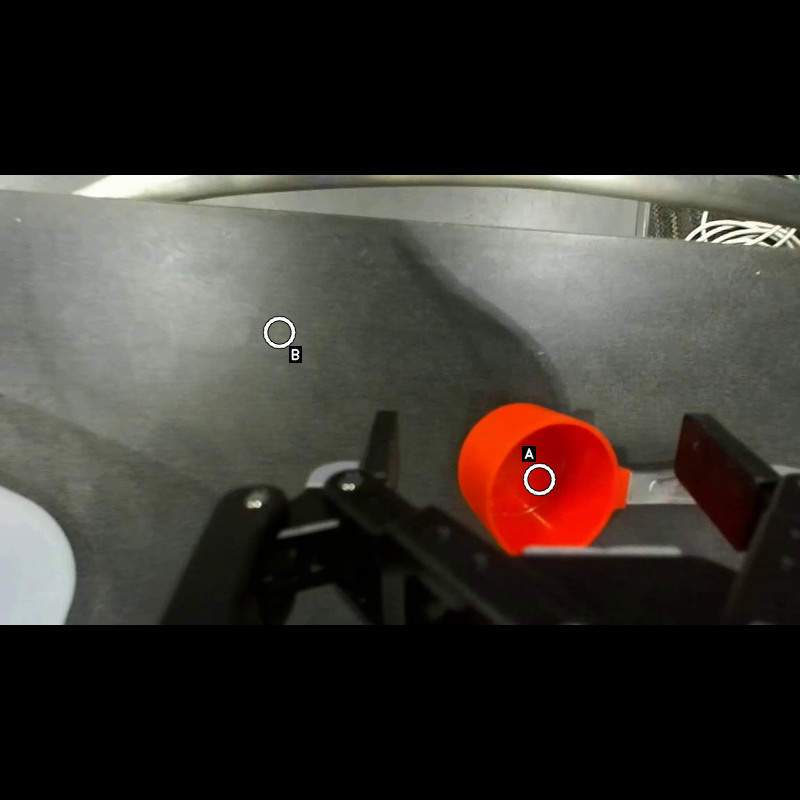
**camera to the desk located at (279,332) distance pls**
0.211 m

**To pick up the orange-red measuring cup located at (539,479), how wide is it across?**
0.053 m

